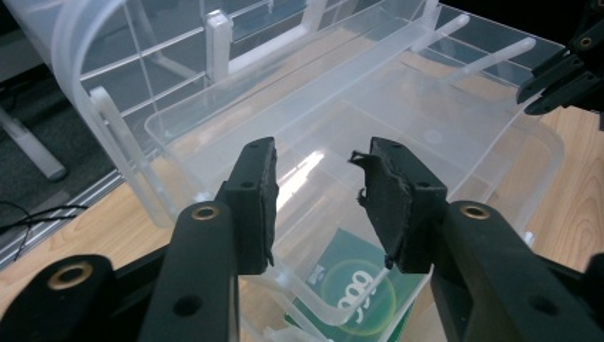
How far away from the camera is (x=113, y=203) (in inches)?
14.96

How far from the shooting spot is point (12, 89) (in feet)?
5.462

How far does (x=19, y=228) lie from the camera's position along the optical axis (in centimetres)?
109.7

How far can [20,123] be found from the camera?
137.9cm

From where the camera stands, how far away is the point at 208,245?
6.3 cm

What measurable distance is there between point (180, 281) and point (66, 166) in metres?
1.566

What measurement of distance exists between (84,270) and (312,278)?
0.195m

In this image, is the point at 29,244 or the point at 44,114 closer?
the point at 29,244

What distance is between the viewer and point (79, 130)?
1.416 m

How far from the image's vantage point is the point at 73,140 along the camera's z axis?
137.1 cm

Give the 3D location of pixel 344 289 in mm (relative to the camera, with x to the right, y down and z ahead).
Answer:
(31, 88, 230)

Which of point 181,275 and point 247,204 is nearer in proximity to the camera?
point 181,275

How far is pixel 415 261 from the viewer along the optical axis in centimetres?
8.4

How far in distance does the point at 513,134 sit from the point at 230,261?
35.8 centimetres

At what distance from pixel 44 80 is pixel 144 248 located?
6.536 ft

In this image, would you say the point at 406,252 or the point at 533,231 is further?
the point at 533,231

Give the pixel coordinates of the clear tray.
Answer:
(399, 134)

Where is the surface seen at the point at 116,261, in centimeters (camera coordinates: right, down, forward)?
(-20.1, 9.7, 33.2)
